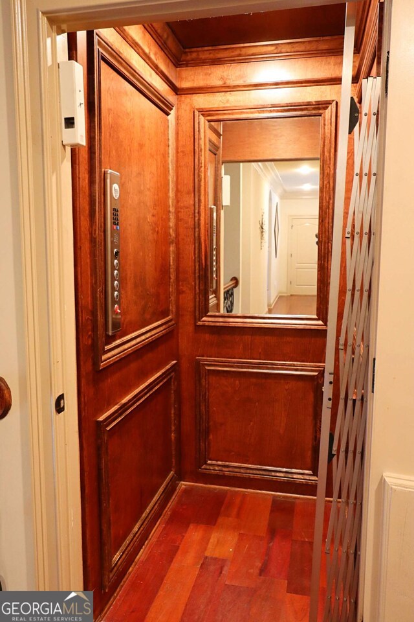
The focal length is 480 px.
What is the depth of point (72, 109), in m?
1.40
